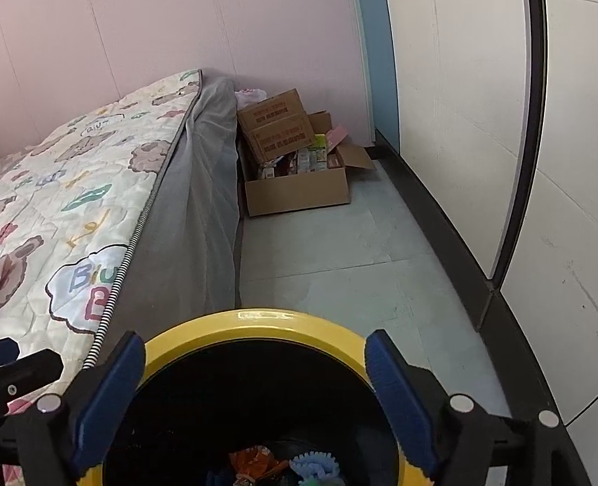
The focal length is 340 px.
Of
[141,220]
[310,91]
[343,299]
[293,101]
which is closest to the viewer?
[141,220]

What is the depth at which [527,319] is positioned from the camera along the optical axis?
0.573 m

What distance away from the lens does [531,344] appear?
1.828 feet

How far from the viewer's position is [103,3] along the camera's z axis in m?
1.099

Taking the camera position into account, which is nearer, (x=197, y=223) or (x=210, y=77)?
(x=197, y=223)

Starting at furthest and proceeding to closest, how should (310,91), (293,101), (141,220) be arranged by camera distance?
(310,91), (293,101), (141,220)

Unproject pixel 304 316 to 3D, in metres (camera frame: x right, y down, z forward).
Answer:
(0.006, 0.065, 0.295)

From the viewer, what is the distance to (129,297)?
0.347 meters

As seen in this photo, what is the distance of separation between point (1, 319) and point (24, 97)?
1.785 m

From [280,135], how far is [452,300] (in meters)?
0.931

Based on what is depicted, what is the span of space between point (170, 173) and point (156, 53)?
113.5 cm

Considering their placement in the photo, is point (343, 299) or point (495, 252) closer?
point (495, 252)

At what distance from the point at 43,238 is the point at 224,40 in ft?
4.207

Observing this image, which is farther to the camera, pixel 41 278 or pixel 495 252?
pixel 495 252

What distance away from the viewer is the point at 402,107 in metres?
1.144

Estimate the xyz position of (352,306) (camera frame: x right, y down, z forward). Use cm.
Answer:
(16.2, 18.7, 99.4)

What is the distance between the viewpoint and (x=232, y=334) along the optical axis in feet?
0.969

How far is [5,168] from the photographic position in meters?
1.165

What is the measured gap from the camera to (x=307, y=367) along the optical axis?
29.9 centimetres

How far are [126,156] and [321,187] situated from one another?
2.903 ft

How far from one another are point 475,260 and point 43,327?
2.972 ft

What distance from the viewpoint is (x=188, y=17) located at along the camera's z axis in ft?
4.030

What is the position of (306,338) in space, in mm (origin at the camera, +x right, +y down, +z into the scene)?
(7, 83, 286)
